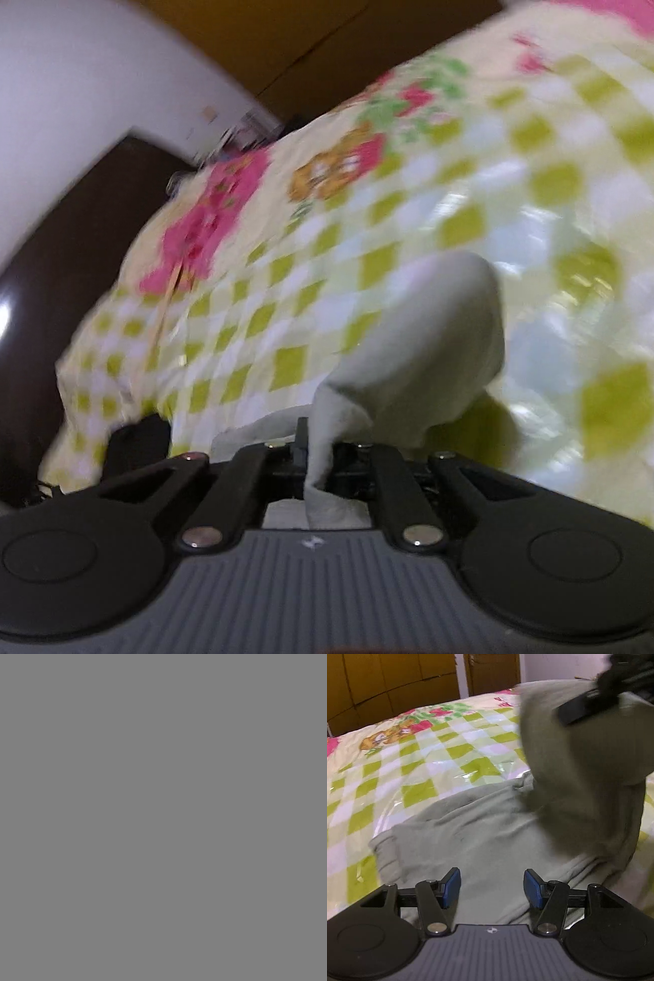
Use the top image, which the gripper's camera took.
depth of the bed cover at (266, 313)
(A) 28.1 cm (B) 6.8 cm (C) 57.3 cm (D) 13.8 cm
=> C
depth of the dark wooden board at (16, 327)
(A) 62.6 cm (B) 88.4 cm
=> B
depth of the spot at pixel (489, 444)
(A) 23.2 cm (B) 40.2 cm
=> A
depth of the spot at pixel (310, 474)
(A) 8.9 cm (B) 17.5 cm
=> A
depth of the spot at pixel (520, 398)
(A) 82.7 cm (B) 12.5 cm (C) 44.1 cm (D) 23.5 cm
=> D
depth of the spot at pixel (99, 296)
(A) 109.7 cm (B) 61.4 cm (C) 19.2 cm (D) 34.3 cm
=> A
